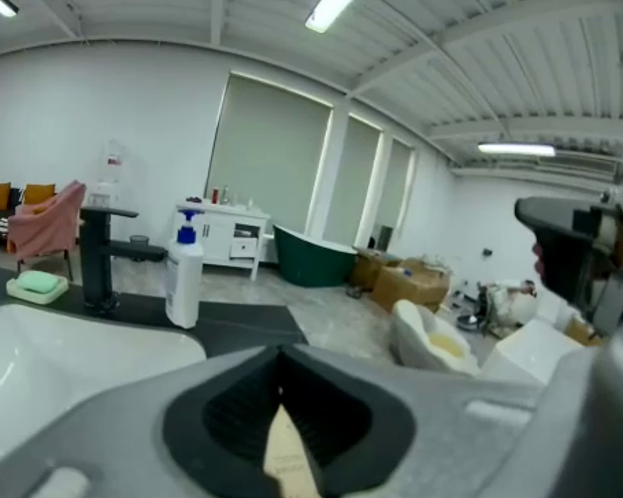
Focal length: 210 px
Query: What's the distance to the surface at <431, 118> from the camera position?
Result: 112.9 in
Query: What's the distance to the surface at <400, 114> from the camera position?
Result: 111.3 in
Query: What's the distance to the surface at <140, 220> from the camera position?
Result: 74.4 in
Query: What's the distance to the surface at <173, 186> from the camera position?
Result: 78.9 in
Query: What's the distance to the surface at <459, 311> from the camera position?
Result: 115.9 in
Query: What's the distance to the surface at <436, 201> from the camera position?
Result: 158.0 in
